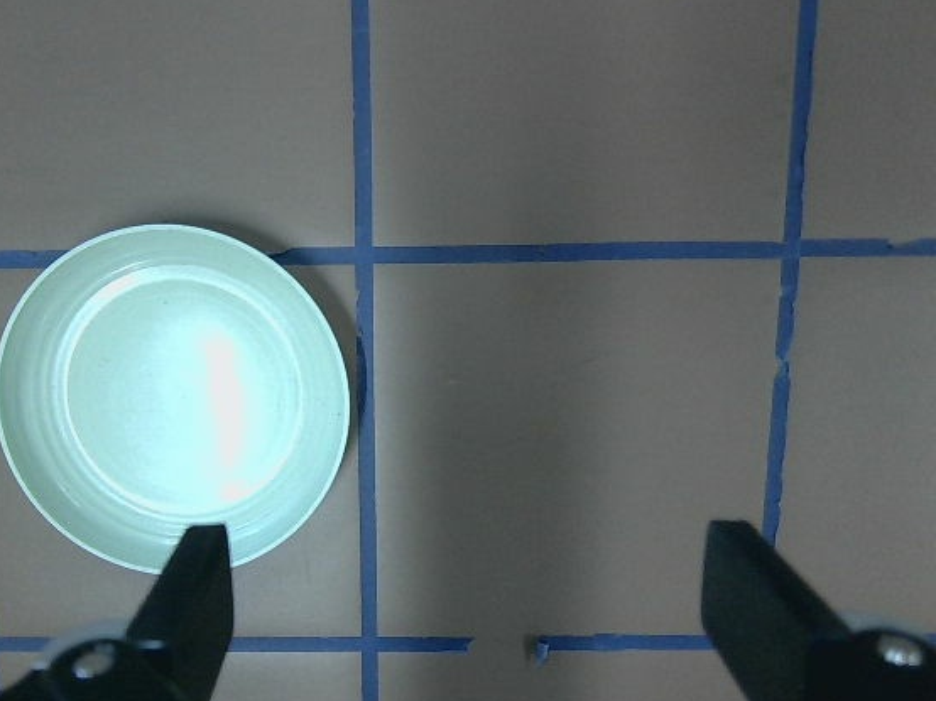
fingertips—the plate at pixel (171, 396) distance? 32.9 cm
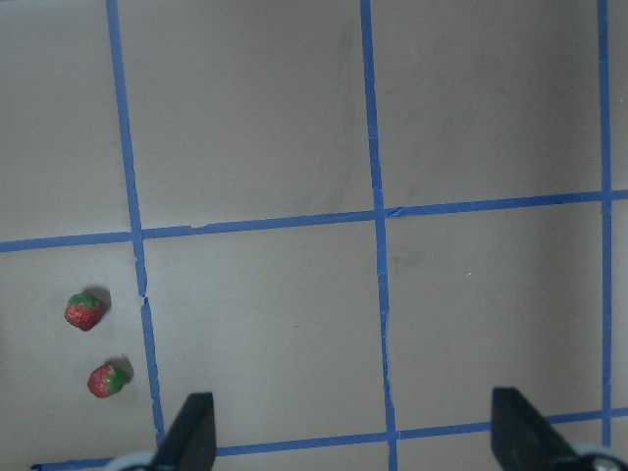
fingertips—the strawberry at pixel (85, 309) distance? 35.6 cm
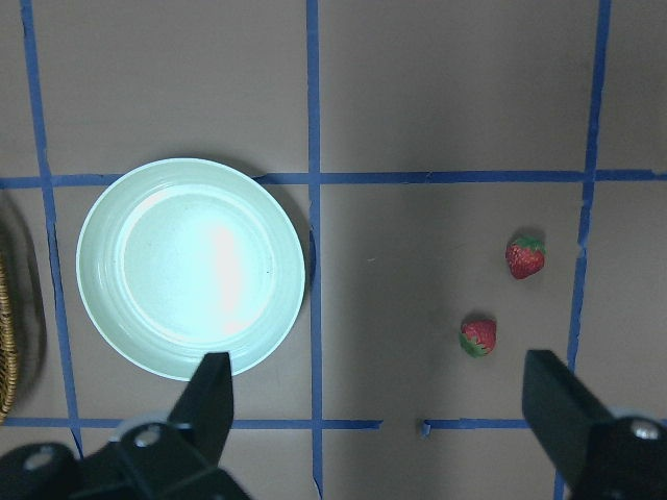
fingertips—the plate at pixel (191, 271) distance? 31.3 cm
